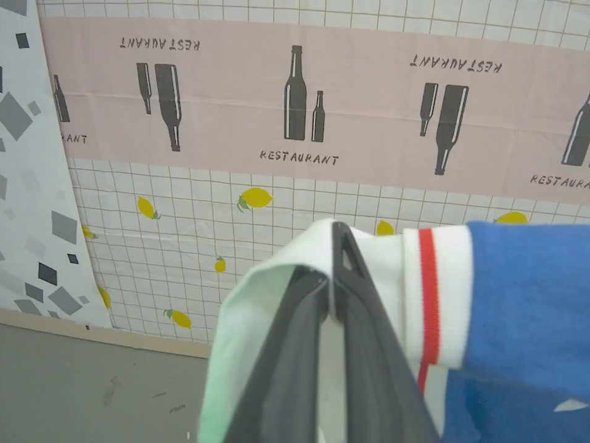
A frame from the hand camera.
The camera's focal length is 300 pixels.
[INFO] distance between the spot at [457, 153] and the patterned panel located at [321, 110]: 12 in
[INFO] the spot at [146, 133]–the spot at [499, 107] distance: 30 in
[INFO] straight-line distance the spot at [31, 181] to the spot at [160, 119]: 16 in
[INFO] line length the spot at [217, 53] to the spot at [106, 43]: 9 in
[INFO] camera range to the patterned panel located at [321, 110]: 24 in
